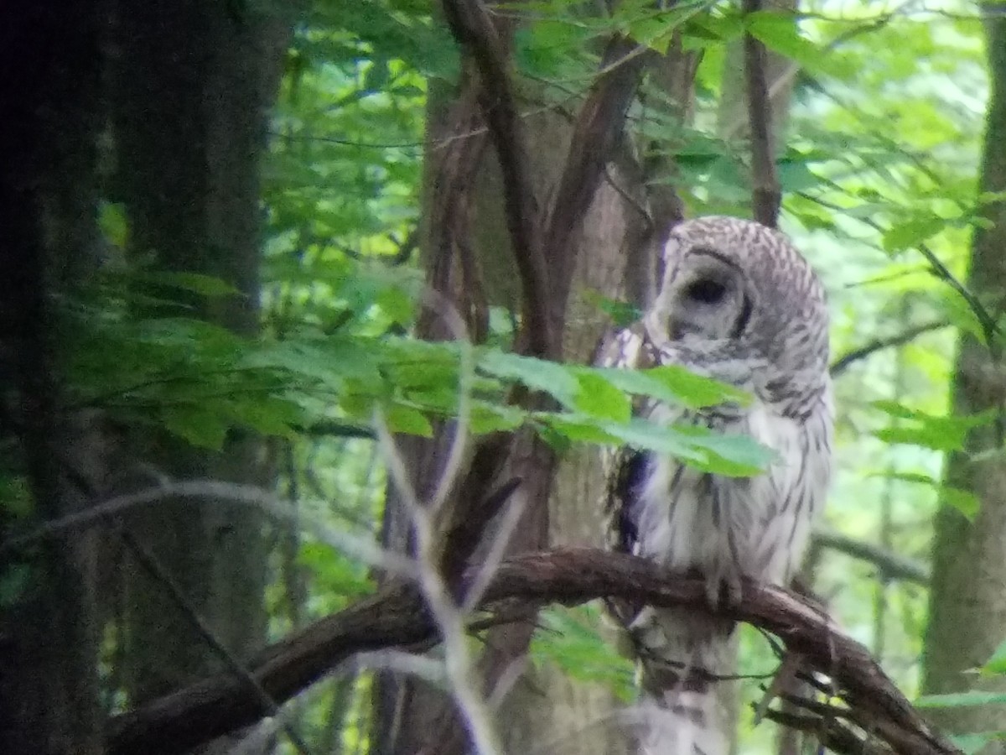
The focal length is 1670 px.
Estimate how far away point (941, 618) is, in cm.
208.1
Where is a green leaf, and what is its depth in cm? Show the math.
Location: (929, 427)
Edges: (874, 431), (993, 419)
Apparent size = √((993 - 874)² + (431 - 419)²) = 120 px
Real size ≈ 10.0 cm
Distance from the camera = focal length · real size / apparent size = 1670 · 10.0 / 120 = 139.2 cm
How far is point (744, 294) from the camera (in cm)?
155.3
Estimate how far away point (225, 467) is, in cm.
112.0
